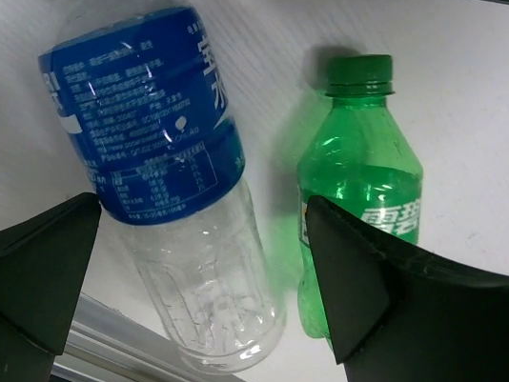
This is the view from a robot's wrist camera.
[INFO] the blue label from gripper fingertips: 0.055 m
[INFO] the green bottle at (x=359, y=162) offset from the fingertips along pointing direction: 0.027 m
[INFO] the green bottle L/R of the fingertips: right
